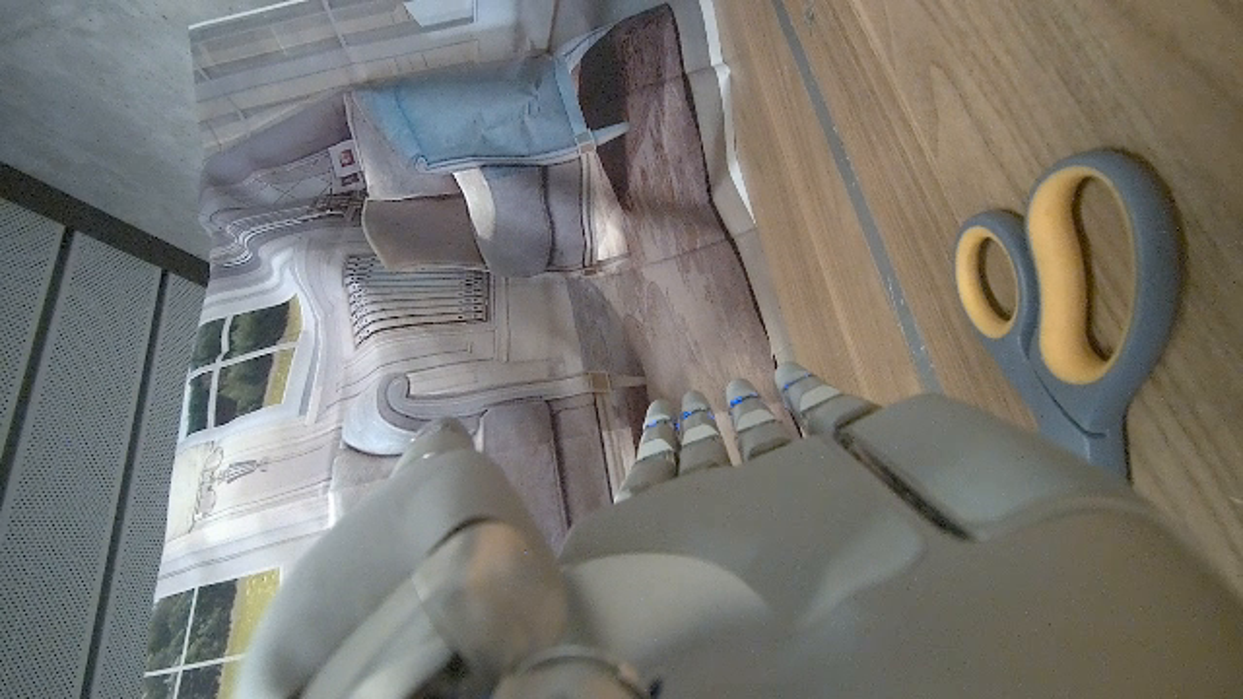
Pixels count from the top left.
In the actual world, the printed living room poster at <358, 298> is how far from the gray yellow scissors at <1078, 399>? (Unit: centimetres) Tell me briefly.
Looks like 64.9 cm.
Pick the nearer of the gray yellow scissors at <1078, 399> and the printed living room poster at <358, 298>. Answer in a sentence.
The gray yellow scissors sit closer.
